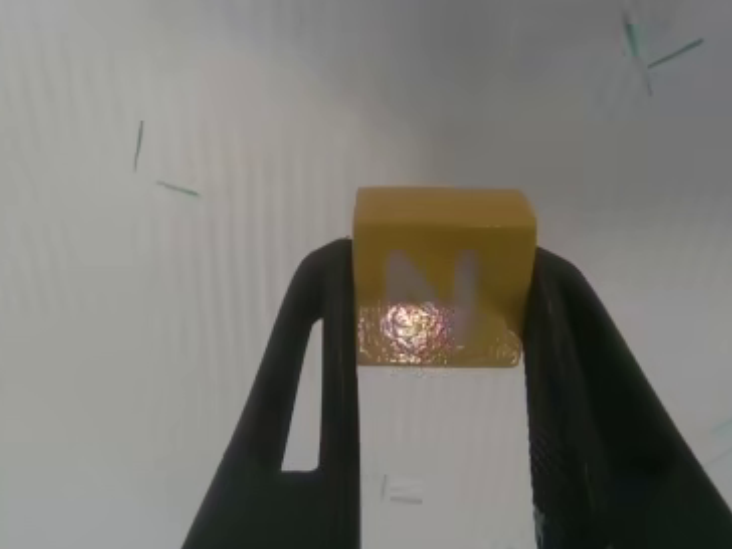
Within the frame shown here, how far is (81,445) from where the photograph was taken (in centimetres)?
19.8

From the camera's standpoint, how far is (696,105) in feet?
0.481

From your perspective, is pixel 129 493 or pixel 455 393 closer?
pixel 455 393

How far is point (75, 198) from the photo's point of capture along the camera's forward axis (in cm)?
16.0

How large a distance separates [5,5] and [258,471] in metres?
0.118

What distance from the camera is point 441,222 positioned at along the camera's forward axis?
10.8 cm

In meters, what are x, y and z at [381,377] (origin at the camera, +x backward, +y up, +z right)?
(-0.185, -0.029, 0.004)

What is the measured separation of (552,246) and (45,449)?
6.33 inches

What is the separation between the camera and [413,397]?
0.614 feet

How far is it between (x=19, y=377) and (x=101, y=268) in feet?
0.153

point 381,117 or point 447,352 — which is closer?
point 447,352

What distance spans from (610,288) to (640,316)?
0.013 m

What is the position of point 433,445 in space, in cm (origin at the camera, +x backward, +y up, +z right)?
(-19.6, -5.2, 2.1)

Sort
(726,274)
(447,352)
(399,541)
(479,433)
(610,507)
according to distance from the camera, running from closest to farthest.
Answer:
1. (610,507)
2. (447,352)
3. (726,274)
4. (479,433)
5. (399,541)

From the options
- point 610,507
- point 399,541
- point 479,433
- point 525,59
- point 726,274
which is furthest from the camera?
point 399,541

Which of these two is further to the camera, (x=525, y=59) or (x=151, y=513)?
(x=151, y=513)

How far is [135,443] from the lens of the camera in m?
0.197

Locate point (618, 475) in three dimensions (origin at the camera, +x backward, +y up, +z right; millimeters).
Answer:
(-77, -24, 31)

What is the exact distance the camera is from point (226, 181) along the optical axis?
0.158 meters

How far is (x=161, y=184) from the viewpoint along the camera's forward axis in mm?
158

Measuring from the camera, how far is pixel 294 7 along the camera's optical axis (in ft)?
0.457

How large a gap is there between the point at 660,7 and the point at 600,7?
13 millimetres
